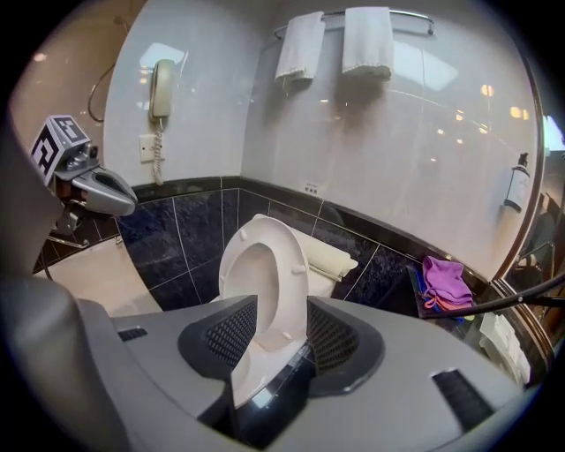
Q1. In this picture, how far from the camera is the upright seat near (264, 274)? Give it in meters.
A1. 0.410

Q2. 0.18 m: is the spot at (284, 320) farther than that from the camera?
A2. yes

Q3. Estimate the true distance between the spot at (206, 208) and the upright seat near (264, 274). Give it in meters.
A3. 0.428

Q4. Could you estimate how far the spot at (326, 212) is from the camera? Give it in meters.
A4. 0.453

